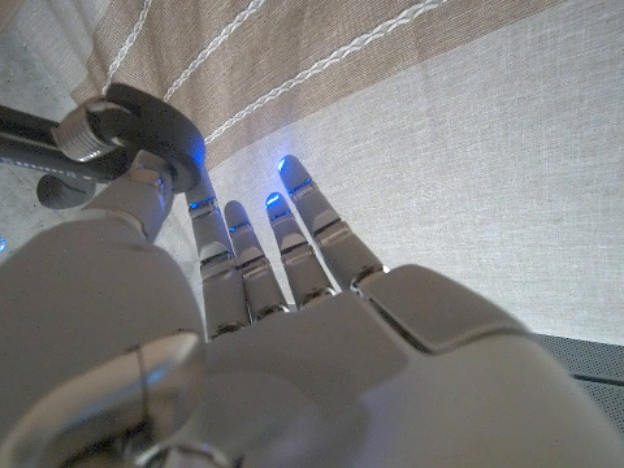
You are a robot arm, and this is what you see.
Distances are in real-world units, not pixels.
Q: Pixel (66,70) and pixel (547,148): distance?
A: About 874 millimeters apart.
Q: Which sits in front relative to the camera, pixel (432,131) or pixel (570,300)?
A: Pixel (432,131) is closer.
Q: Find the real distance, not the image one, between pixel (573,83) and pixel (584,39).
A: 39 millimeters
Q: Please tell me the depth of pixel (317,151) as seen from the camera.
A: Somewhere near 514 millimeters.
